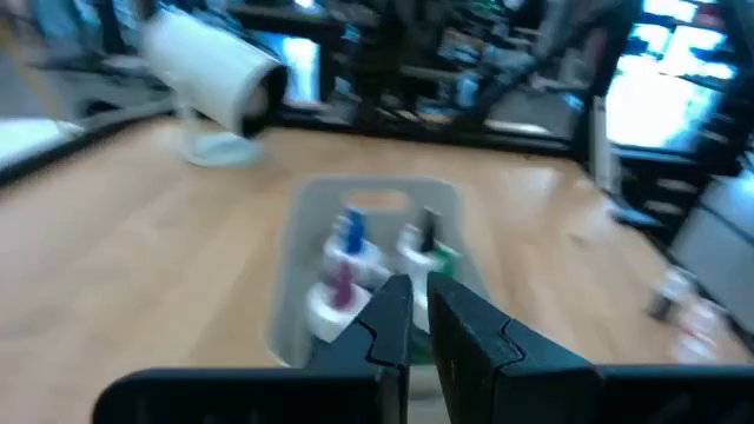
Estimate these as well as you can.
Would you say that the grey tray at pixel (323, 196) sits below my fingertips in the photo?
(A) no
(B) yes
A
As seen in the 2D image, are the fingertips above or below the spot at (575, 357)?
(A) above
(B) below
A
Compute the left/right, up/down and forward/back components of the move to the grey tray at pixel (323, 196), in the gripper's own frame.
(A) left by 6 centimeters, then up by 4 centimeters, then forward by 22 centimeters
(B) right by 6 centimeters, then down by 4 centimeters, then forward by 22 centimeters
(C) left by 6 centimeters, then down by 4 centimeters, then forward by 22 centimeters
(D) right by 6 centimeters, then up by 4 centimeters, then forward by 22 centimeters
C
